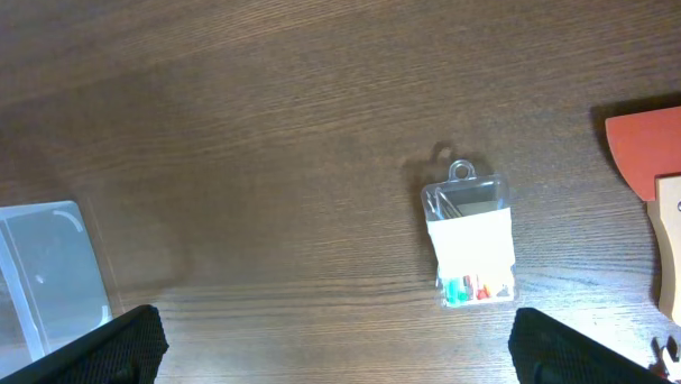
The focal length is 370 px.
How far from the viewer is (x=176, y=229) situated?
38.4 centimetres

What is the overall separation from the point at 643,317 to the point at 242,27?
1.463ft

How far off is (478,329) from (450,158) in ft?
0.537

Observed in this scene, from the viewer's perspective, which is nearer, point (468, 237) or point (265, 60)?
point (468, 237)

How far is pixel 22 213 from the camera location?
333mm

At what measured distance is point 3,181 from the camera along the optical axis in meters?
0.413

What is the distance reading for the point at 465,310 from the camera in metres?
0.345

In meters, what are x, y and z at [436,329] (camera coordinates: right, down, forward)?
(0.093, 0.133, 0.352)

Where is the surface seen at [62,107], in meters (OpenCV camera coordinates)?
(-0.304, -0.093, 0.387)

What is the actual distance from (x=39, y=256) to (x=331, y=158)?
29.5 centimetres

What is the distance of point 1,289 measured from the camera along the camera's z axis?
436mm

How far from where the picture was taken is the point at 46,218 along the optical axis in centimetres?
35.7

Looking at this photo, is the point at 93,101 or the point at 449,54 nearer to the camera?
the point at 449,54

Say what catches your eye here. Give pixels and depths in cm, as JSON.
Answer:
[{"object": "case", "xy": [472, 244], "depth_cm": 30.1}]

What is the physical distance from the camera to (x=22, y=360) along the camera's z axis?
1.464 feet

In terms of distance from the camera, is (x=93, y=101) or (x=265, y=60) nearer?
(x=265, y=60)

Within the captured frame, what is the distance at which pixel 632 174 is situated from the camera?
0.964 ft

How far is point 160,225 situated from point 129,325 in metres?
0.339
